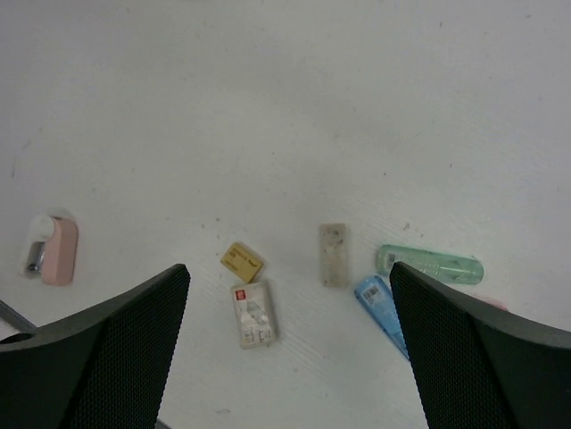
Give the 3D distance separating the pink eraser near <60, 249> and the grey eraser near <334, 255>.
=> 0.255 m.
how far is the white labelled eraser near <254, 315> from the blue capsule near <382, 302> in real life
=> 0.108 m.
If I'm looking through this camera, how far away is the white labelled eraser near <254, 315>?
=> 0.301 m.
Distance between the green capsule near <430, 264> and the tan eraser near <242, 262> please
=> 0.159 m.
